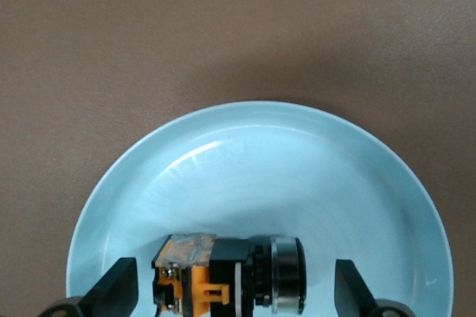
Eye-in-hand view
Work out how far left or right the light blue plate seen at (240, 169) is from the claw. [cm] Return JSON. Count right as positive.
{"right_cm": 0.2}
